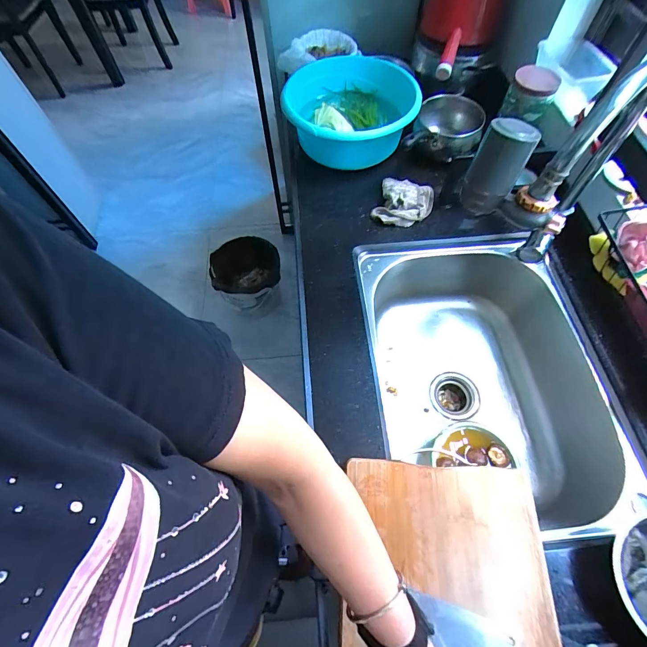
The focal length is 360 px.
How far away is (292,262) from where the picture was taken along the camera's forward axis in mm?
1669

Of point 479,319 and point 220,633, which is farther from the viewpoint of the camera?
point 479,319

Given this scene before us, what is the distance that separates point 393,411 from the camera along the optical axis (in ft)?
2.646

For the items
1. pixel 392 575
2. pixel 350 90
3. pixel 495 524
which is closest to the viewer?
pixel 392 575

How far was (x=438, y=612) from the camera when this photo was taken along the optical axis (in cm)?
45.3

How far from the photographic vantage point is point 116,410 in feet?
0.520

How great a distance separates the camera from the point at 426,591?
1.534ft

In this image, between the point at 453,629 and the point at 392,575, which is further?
the point at 453,629

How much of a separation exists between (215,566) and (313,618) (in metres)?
1.079

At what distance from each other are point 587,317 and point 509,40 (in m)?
0.658

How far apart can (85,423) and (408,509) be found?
19.00 inches

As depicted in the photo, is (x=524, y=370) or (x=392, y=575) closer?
(x=392, y=575)

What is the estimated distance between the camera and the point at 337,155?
0.838m

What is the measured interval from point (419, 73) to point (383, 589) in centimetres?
121.2

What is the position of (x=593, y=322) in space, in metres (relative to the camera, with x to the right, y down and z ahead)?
(0.502, -0.002, 0.663)

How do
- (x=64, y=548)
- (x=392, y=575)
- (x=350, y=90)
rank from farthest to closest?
(x=350, y=90)
(x=392, y=575)
(x=64, y=548)

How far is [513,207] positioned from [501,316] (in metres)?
0.452

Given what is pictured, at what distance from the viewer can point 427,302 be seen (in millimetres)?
895

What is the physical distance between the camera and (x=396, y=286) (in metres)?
0.844

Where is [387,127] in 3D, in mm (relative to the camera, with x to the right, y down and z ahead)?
(138, -423, 769)

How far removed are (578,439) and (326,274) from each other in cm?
59.5

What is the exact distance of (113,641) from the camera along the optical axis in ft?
0.488

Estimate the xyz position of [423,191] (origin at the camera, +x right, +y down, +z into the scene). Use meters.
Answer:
(0.224, -0.294, 0.797)
